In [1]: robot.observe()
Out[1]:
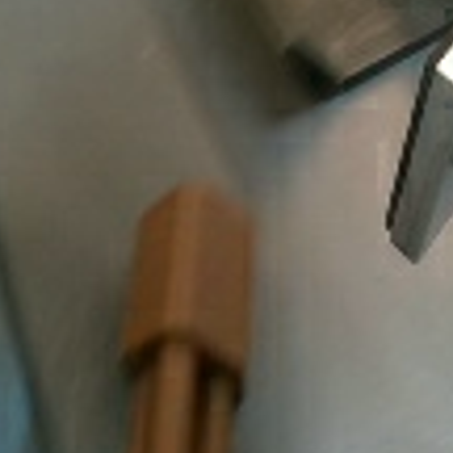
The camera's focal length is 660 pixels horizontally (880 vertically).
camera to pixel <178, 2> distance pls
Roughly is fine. 30 centimetres
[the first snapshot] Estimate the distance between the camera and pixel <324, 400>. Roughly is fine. 22 centimetres
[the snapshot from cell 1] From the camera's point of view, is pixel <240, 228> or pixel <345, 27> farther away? Pixel <345, 27>
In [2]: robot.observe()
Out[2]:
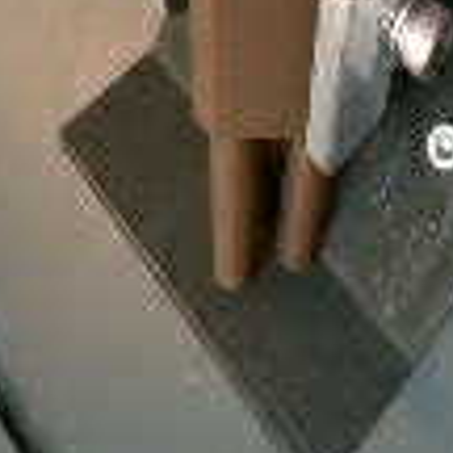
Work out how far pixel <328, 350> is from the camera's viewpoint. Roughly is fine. 19 centimetres
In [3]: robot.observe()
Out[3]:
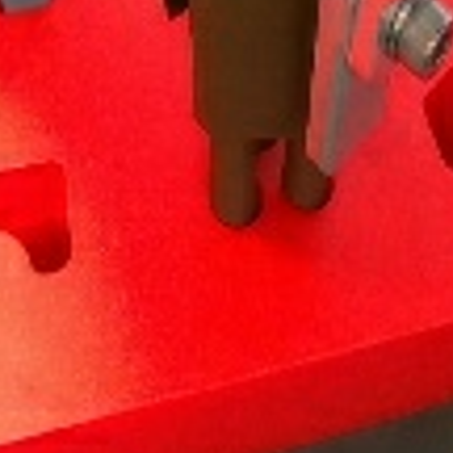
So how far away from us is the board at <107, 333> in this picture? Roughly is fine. 16 centimetres
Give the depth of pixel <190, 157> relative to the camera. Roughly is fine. 19 centimetres
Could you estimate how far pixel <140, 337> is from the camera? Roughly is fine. 16 centimetres
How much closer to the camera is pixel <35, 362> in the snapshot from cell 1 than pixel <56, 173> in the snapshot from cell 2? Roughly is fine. 4 centimetres
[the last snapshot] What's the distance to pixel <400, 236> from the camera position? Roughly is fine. 18 centimetres
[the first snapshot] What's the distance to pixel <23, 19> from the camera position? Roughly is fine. 30 centimetres
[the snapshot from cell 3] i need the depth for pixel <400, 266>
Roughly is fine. 18 centimetres
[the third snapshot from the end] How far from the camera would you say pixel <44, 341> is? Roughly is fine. 24 centimetres
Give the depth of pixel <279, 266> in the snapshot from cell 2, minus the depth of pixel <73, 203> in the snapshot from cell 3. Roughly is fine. 3 centimetres
